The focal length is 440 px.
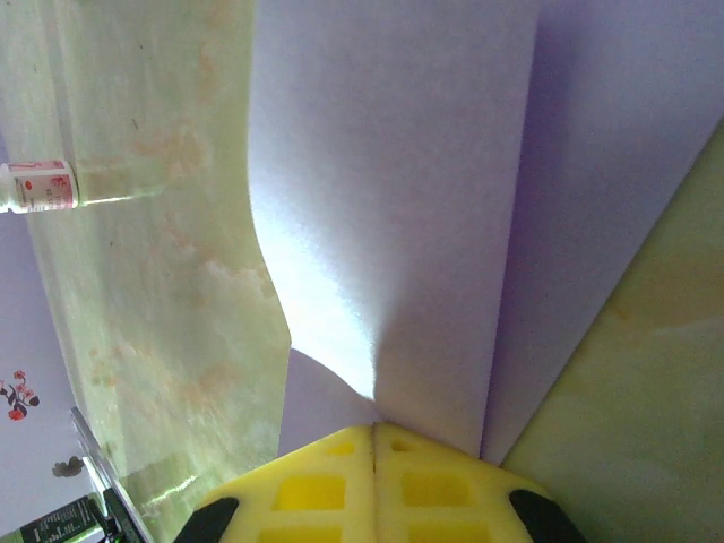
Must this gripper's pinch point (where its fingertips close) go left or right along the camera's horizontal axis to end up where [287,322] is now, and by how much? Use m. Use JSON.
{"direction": "left", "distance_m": 0.022}

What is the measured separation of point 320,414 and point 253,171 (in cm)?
6.2

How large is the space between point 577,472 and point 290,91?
3.36 inches

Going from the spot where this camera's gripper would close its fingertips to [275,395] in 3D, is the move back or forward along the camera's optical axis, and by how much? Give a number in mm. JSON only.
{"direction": "forward", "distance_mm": 36}

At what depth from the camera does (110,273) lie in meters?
0.251

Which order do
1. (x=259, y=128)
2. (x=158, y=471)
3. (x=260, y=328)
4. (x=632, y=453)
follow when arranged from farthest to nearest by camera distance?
1. (x=158, y=471)
2. (x=260, y=328)
3. (x=259, y=128)
4. (x=632, y=453)

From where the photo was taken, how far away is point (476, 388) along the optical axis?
2.81 inches

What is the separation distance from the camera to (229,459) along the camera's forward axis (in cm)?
17.3

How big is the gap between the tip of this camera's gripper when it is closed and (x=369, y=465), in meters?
0.021

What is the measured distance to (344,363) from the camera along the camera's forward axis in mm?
95

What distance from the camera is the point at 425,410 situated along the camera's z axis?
80mm

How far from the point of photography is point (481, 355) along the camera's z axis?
0.069 meters

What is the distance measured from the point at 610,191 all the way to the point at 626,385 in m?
0.024

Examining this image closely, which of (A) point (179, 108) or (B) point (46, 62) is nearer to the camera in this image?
(A) point (179, 108)

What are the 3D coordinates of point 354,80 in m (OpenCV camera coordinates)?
(-0.002, -0.033, 0.075)

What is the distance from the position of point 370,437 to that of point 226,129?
0.084 m

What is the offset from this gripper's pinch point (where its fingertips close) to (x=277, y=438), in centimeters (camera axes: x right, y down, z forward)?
(-2.9, 1.5, 4.2)

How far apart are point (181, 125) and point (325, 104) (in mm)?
73

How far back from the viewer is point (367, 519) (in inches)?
2.28

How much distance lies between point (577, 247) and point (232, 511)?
0.058 metres

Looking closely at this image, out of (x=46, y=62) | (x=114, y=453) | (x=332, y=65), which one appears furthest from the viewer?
(x=114, y=453)

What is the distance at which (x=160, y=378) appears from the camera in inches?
8.79

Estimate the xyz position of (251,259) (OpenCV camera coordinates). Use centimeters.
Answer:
(-3.1, -0.3, 12.1)

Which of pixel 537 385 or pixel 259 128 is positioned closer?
pixel 537 385

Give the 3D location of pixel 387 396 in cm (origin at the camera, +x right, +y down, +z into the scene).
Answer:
(0.4, 2.5, 8.7)

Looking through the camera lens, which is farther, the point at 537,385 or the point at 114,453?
the point at 114,453

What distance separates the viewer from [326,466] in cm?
7.2
